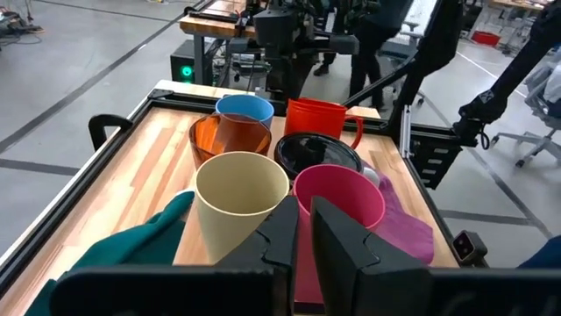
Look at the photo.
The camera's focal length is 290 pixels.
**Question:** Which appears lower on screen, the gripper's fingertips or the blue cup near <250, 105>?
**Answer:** the gripper's fingertips

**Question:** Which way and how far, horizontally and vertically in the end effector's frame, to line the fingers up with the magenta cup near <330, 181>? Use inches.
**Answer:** right: 1.3, then down: 2.0

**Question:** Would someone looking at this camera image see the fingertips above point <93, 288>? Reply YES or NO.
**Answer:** YES

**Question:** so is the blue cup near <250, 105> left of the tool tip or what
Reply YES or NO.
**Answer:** YES

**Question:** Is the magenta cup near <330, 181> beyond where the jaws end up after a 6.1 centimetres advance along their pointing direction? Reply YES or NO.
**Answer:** YES

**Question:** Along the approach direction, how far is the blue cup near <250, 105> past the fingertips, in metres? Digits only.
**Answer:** 0.307

